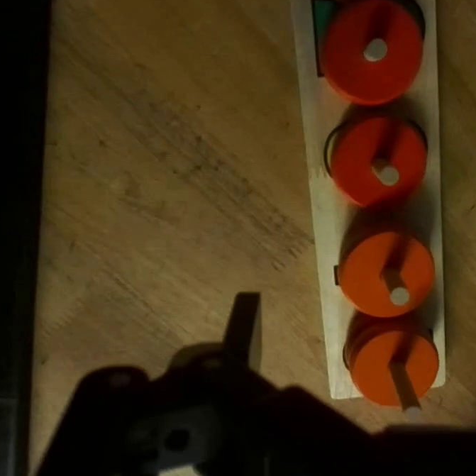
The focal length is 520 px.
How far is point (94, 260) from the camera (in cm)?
22.6
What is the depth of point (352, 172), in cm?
19.5
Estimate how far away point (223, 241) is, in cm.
22.5
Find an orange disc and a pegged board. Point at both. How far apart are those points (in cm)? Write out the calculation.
Orange disc: pixel (373, 39), depth ≈ 18.1 cm
Pegged board: pixel (325, 108), depth ≈ 19.9 cm
Difference across the image ≈ 2.5 cm
Depth difference = 19.9 − 18.1 = 1.8 cm
Distance = √(difference across the image² + depth difference²) = √(2.5² + 1.8²) = 3.1 cm
